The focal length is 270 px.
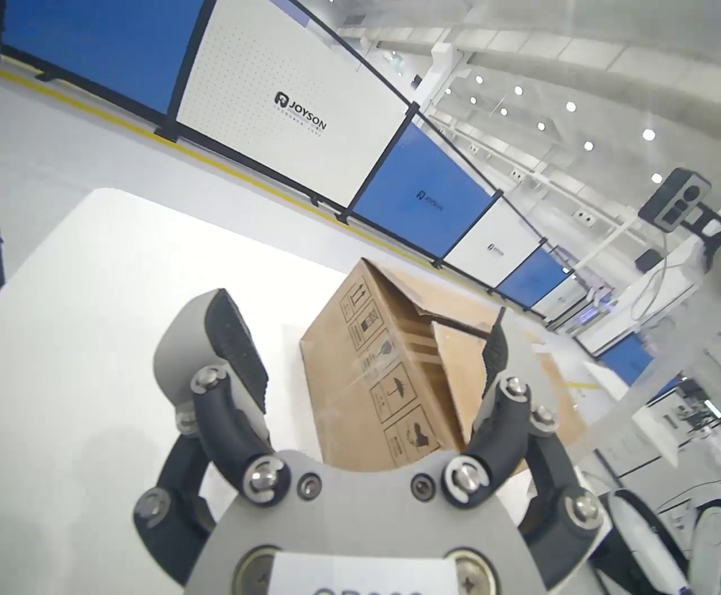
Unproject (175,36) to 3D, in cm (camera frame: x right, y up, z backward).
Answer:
(-116.3, 156.4, -146.7)

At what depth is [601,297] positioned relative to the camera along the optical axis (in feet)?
15.525

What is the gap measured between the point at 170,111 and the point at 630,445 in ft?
13.777

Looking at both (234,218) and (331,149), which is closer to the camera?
(234,218)

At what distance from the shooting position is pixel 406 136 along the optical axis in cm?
223.5

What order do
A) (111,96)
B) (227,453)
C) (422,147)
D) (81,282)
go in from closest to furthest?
(227,453) → (81,282) → (111,96) → (422,147)

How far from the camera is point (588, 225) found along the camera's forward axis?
17.216 feet

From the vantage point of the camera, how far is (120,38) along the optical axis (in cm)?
139.2

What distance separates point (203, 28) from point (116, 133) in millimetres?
817

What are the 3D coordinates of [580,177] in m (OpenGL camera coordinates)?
(4.397, 2.502, -5.357)

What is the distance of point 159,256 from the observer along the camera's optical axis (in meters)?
0.345

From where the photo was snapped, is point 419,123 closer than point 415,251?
Yes

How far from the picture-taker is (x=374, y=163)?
2.335 m

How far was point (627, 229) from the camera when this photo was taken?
4883mm

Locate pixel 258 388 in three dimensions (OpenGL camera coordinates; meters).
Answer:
(-0.043, -0.035, -0.103)

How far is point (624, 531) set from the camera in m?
1.151

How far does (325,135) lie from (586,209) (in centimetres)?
572.2

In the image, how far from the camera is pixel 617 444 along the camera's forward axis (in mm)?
2044

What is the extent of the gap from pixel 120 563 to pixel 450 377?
0.840ft

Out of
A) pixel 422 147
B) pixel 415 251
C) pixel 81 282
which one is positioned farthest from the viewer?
pixel 415 251

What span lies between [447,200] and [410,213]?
403mm

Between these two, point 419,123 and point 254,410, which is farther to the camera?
point 419,123

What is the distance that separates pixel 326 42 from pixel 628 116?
533.0 cm
